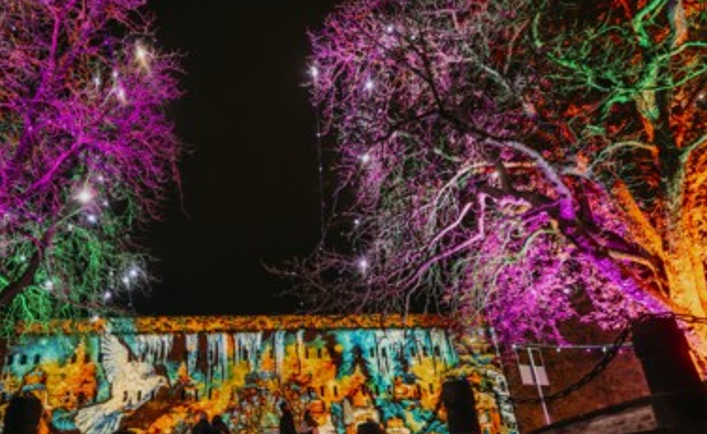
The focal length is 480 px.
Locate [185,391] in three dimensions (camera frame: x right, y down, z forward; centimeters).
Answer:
(-697, 721, 1815)

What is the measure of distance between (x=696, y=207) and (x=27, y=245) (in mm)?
13491

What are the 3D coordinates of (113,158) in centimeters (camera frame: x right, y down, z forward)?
(-528, -126, 992)

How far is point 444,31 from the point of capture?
34.0ft

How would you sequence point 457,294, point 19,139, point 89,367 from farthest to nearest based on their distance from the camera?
1. point 89,367
2. point 457,294
3. point 19,139

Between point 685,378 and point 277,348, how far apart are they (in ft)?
55.1

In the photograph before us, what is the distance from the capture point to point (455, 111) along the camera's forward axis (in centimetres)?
971

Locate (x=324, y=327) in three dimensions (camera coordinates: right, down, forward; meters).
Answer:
(-1.40, 4.96, 20.66)

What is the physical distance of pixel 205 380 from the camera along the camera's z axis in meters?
18.5

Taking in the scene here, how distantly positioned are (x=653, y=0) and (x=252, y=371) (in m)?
16.9

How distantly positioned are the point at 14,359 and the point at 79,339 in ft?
9.90

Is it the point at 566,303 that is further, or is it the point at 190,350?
the point at 190,350

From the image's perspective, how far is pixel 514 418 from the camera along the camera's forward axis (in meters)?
20.1

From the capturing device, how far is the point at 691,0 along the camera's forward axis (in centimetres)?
1164

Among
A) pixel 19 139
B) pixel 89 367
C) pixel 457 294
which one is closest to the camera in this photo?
pixel 19 139

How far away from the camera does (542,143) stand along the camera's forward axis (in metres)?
11.8

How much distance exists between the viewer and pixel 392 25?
1013 cm

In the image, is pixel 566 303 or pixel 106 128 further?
pixel 566 303

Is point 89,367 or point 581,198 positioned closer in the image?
point 581,198

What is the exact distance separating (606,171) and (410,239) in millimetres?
3943

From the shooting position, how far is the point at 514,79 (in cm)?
1046

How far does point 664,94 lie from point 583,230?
287 centimetres

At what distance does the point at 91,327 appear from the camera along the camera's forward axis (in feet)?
58.8
